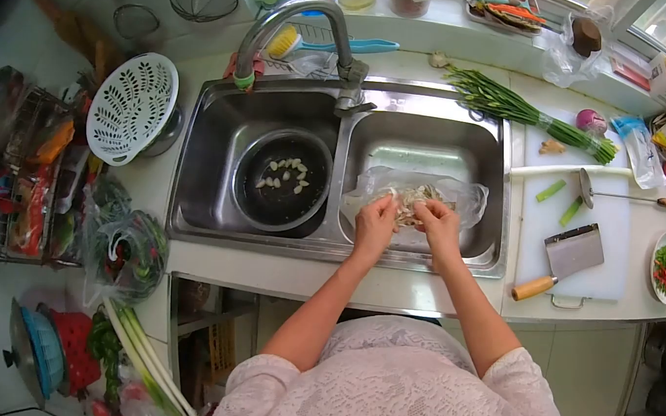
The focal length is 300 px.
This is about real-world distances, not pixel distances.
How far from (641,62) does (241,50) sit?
91.9cm

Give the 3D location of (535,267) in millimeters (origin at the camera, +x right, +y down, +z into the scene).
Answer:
(401, 114, 497)

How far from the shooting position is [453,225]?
451mm

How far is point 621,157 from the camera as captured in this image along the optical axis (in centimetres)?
48.7

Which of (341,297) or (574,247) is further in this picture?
(574,247)

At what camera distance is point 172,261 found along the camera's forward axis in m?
0.647

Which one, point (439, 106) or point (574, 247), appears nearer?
point (574, 247)

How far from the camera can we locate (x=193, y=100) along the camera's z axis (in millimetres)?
754

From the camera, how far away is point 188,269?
2.133 feet

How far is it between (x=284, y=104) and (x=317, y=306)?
63.9cm

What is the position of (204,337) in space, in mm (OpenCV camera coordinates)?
(-581, 524, 1130)

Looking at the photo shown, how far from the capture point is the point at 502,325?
35.7cm

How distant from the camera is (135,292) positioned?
0.581 m

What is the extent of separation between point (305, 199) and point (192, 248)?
320mm

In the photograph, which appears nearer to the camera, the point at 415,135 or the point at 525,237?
the point at 525,237

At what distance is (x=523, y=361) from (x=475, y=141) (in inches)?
20.57

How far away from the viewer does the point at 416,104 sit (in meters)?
0.650

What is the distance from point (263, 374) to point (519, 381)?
314mm

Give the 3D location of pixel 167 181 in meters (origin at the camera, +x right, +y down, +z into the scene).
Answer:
(-0.439, -0.079, 0.703)

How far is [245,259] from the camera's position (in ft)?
2.111

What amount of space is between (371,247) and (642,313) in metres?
0.709
